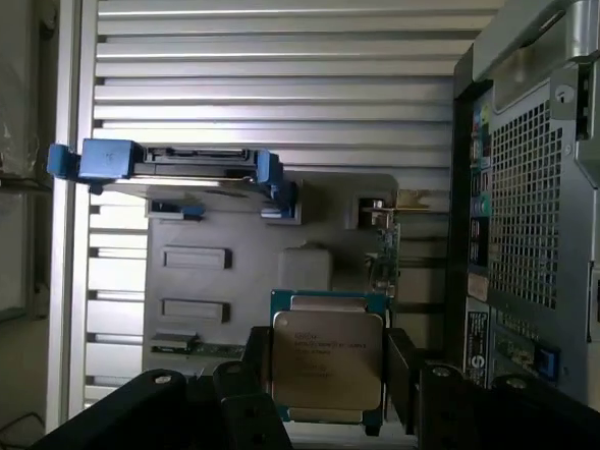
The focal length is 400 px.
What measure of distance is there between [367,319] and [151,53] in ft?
1.120

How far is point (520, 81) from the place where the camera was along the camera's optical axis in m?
0.248

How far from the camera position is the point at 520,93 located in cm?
24.8

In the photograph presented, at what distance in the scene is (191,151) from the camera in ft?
0.672

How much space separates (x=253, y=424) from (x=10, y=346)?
150.0cm

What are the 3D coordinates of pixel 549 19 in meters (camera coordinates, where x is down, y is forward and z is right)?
(-0.104, 0.203, 0.126)

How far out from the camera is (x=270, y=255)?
349 mm

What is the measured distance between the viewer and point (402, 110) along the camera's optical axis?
1.154 feet

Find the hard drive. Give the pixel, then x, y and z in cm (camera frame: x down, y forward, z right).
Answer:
(177, 166), at (-3.0, 20.5, -6.3)

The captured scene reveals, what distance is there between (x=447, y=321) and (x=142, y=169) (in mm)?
262

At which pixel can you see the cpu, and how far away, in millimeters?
(326, 368), 135 millimeters

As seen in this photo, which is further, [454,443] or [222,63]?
[222,63]

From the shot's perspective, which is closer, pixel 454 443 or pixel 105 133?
pixel 454 443

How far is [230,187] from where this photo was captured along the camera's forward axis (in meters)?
0.212

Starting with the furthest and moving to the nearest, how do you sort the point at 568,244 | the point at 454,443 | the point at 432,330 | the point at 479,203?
the point at 432,330 > the point at 479,203 > the point at 568,244 > the point at 454,443

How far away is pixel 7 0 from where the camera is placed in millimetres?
1126

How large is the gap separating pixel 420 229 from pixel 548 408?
27.2 cm

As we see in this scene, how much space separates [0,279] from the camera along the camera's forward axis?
1.115 meters

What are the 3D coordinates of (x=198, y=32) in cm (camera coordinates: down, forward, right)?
(-17.8, 36.6, -9.4)
